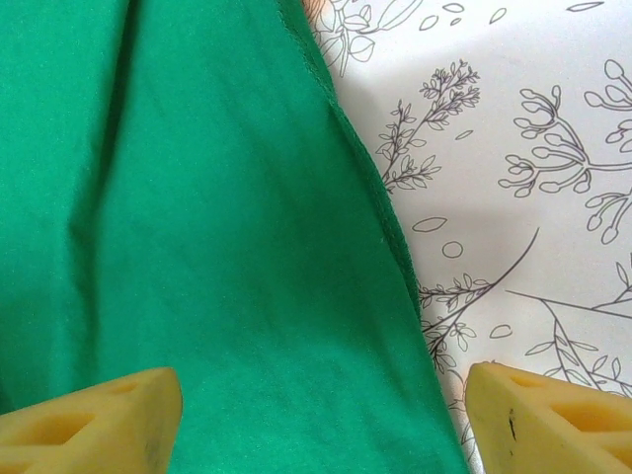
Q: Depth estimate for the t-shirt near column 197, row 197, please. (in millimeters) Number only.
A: 155
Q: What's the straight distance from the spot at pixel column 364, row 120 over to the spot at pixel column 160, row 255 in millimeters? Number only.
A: 99
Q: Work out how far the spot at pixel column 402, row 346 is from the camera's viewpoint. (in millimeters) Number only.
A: 128
